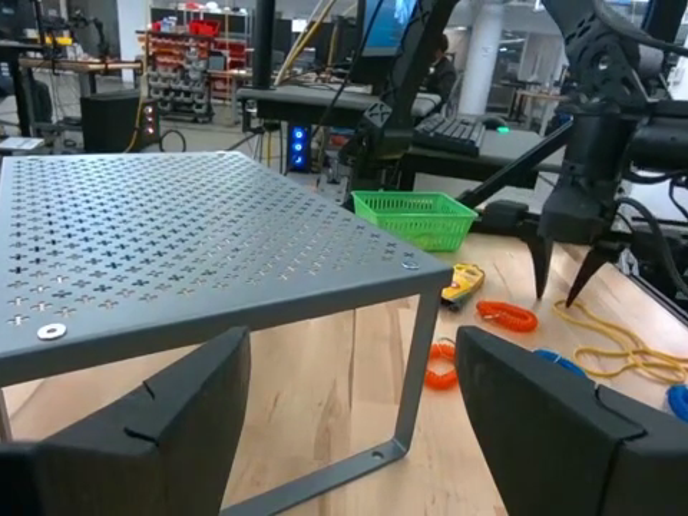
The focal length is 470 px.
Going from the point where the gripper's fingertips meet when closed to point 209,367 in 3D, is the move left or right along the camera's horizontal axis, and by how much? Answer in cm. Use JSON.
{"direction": "left", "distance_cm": 2.6}

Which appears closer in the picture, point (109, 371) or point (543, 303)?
point (109, 371)

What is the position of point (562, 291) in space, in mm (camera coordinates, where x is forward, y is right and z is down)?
(579, 264, 41)

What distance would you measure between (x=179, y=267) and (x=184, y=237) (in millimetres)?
38

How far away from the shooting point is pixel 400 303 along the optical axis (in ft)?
1.60

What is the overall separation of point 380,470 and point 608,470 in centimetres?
25.1

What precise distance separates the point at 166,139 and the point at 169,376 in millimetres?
4366

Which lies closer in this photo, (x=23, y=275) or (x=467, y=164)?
(x=23, y=275)

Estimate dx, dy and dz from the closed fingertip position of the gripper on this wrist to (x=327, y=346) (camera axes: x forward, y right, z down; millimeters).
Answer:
(297, -18, 57)

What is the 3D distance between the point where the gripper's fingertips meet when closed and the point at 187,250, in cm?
14.5

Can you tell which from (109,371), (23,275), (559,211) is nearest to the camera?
(23,275)

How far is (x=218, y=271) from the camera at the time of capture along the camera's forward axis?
0.688 feet

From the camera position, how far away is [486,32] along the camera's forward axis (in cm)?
240.3

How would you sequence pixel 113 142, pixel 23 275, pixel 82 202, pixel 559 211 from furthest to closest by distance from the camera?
pixel 113 142 → pixel 559 211 → pixel 82 202 → pixel 23 275

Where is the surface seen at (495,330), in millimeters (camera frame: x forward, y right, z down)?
(472, 150, 72)

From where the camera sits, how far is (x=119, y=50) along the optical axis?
157.35 inches

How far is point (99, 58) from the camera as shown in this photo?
3456 millimetres

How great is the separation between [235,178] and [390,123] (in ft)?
1.22

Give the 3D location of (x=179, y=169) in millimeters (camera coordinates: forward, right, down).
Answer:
(369, -134, -71)

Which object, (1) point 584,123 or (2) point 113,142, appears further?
(2) point 113,142

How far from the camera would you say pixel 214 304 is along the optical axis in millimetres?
182

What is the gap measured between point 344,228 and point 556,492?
218 mm

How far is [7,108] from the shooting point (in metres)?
3.71

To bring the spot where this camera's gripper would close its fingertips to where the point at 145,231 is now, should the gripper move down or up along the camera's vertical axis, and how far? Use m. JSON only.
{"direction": "up", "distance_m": 0.035}

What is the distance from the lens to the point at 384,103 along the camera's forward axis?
675 mm

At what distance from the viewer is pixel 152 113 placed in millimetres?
3652

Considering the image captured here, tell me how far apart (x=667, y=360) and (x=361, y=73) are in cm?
86.7
